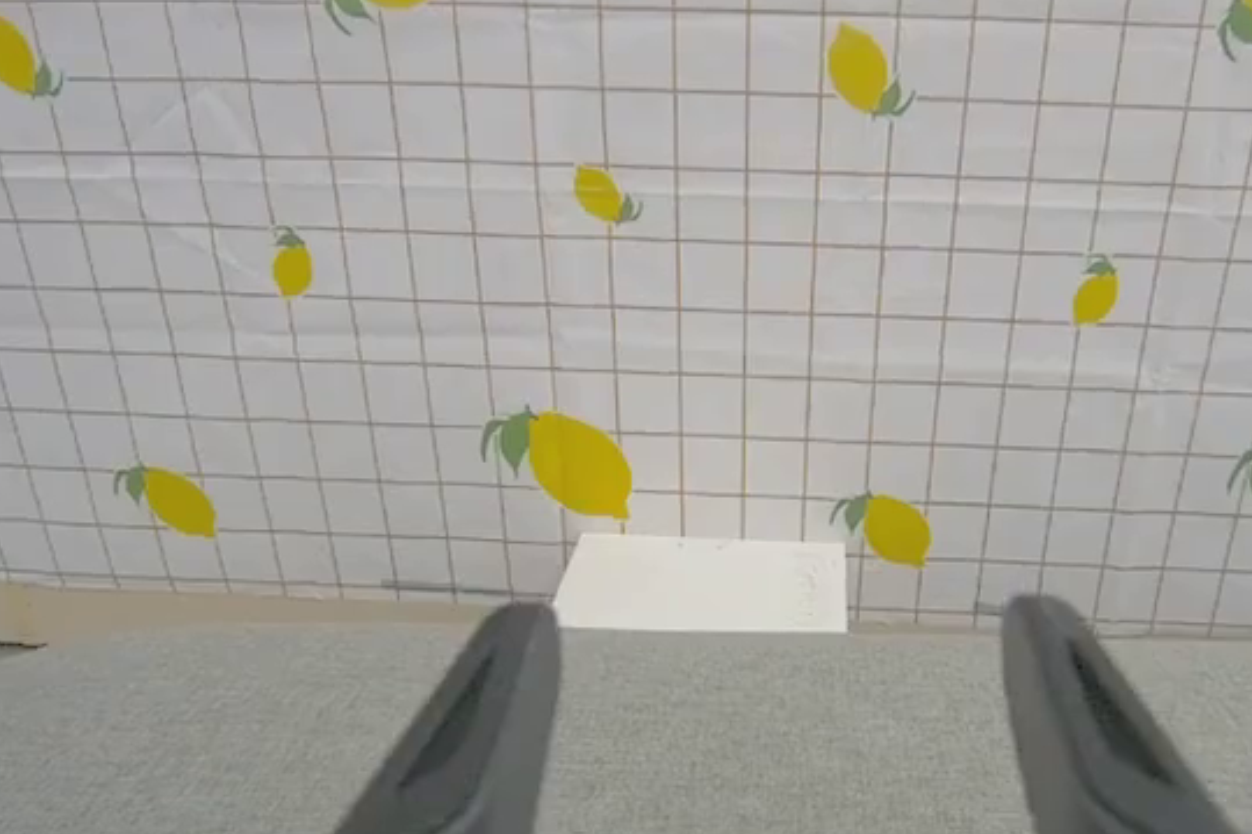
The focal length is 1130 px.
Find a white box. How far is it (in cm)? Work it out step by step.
Pixel: (704, 581)
Opposite edges: (563, 580), (847, 589)
Apparent size = √((847 - 563)² + (589 - 580)²) = 284 px
Actual size ≈ 22.0 cm
Depth = focal length × actual size / apparent size = 1130 × 22.0 / 284 = 87.5 cm
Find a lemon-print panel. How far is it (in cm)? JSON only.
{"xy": [653, 224], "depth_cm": 82.0}
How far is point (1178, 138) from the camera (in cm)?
77.6
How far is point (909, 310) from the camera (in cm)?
84.2
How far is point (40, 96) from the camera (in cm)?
79.5
